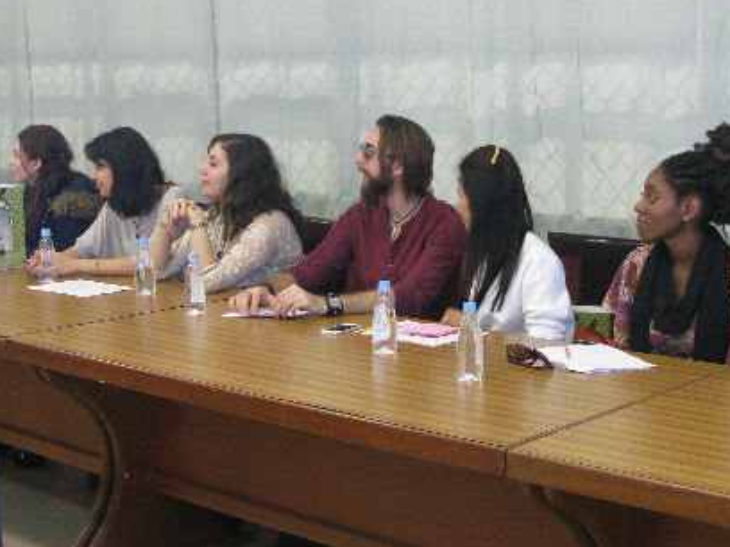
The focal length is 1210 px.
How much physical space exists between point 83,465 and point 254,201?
1.00 m

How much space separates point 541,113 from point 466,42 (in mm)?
443

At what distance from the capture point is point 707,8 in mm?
3805

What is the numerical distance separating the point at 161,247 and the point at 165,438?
939mm

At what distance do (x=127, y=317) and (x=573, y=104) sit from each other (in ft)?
5.69

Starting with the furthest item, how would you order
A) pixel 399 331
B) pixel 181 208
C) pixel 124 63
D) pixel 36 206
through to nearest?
pixel 124 63 → pixel 36 206 → pixel 181 208 → pixel 399 331

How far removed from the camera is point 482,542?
2663 mm

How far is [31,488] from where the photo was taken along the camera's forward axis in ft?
13.9

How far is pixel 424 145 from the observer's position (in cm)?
368

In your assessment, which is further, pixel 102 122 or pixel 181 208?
pixel 102 122

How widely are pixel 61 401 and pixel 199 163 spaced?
6.89ft

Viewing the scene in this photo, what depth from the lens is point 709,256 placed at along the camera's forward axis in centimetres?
307

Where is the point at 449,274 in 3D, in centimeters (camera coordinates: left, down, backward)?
(-25, 0, -359)

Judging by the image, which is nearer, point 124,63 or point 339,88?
point 339,88

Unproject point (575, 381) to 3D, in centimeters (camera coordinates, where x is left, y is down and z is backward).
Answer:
(-46, 24, -261)

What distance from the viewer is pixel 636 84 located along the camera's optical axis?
158 inches

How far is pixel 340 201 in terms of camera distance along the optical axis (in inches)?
199

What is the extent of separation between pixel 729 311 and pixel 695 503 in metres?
1.26

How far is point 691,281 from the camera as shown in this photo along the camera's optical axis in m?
3.06

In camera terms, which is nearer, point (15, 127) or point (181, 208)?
point (181, 208)

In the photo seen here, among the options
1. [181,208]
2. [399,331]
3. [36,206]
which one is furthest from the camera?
[36,206]

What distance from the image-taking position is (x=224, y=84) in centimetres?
547

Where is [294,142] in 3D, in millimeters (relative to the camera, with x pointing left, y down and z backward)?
(303, -568, -5221)
